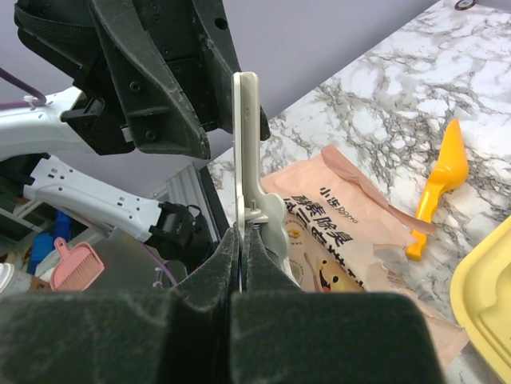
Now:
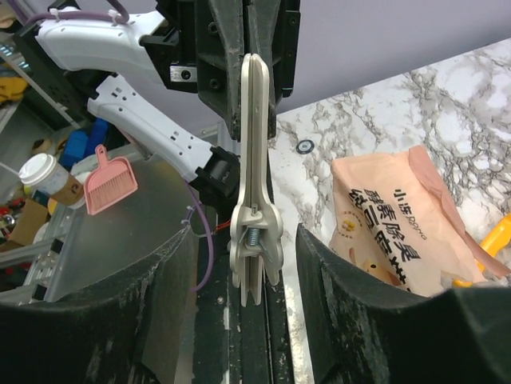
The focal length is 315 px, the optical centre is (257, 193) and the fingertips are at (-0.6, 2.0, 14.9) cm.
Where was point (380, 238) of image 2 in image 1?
[315, 233]
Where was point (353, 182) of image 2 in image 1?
[280, 193]
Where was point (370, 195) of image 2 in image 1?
[298, 200]
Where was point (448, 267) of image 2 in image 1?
[381, 240]
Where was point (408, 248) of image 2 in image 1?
[340, 234]
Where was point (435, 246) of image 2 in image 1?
[367, 225]
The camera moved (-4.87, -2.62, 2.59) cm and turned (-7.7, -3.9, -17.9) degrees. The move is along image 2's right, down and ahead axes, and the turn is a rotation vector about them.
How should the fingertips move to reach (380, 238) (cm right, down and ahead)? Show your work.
In image 1: (315, 233)
Lens distortion: small
Without the rotation = (315, 233) rotated by (7.7, 3.9, 17.9) degrees = (328, 211)
Parallax in x = 328 - 380 = -52 px
Pixels from centre = 328 - 257 = 71 px
Depth = (focal length * move right - pixels from centre * move ahead) / parallax = (315 * (-4.87) - 71 * 2.59) / (-52) = (-1534.05 - 183.89) / (-52) = -1717.94 / (-52) = 33.0 cm
Right of the camera = (x - centre x) * depth / focal length = (380 - 257) * 33.0 / 315 = 12.9 cm
Down from the camera = (y - centre y) * depth / focal length = (238 - 193) * 33.0 / 315 = 4.7 cm
Offset = (right, down, depth) - fingertips = (12.9, 4.7, 33.0) - (-0.6, 2.0, 14.9) = (13.5, 2.7, 18.1) cm
Would the fingertips close on that exact spot? no
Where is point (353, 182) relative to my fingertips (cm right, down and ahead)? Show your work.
In image 1: (280, 193)
Lens distortion: small
Without the rotation = (280, 193) rotated by (7.7, 3.9, 17.9) degrees = (307, 162)
Parallax in x = 307 - 353 = -46 px
Pixels from centre = 307 - 257 = 50 px
Depth = (focal length * move right - pixels from centre * move ahead) / parallax = (315 * (-4.87) - 50 * 2.59) / (-46) = (-1534.05 - 129.5) / (-46) = -1663.55 / (-46) = 36.2 cm
Right of the camera = (x - centre x) * depth / focal length = (353 - 257) * 36.2 / 315 = 11.0 cm
Down from the camera = (y - centre y) * depth / focal length = (182 - 193) * 36.2 / 315 = -1.3 cm
Offset = (right, down, depth) - fingertips = (11.0, -1.3, 36.2) - (-0.6, 2.0, 14.9) = (11.6, -3.3, 21.3) cm
Would the fingertips close on that exact spot? no
